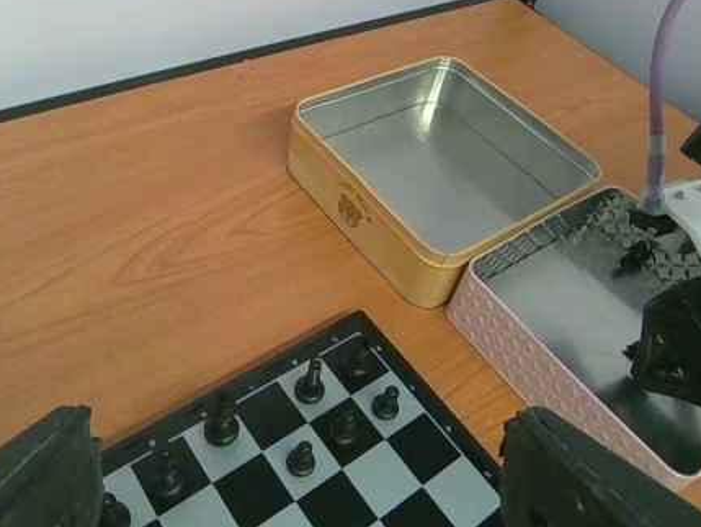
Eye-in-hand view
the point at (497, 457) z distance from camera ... 39.7 cm
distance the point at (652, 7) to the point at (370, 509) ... 66.6 cm
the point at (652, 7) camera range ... 73.8 cm
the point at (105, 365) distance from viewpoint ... 38.6 cm
